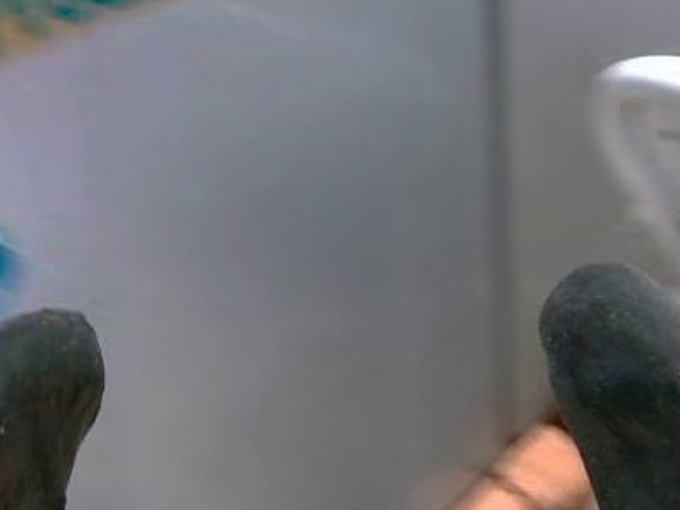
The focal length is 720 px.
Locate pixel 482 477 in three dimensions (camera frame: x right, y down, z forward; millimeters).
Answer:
(154, 243, 786)

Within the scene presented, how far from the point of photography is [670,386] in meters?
0.07

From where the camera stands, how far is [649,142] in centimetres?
38.6

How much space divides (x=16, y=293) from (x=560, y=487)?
685mm

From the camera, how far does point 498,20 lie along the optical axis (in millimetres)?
536

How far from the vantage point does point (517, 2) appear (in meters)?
0.54

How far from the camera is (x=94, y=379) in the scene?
94 mm

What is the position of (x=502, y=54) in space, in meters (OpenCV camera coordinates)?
(0.119, -0.149, 0.550)

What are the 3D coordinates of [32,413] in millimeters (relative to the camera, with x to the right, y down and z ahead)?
(-32, 17, 72)

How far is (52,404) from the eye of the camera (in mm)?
77

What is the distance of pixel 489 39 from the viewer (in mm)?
538

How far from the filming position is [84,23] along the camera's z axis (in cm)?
33.4

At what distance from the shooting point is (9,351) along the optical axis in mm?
75
